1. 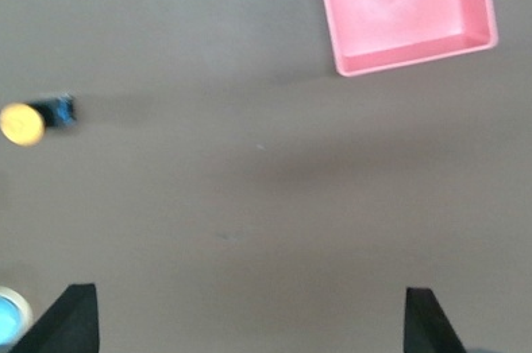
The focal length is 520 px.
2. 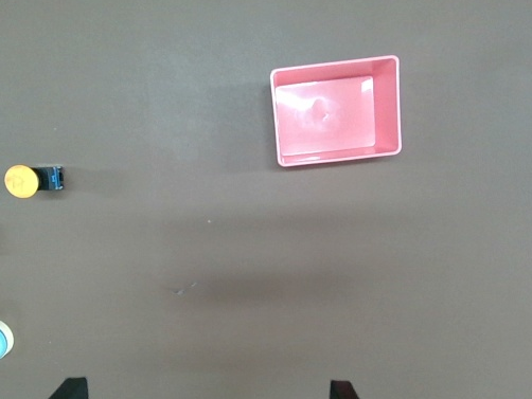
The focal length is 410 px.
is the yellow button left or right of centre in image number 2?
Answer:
left
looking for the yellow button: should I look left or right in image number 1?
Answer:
left
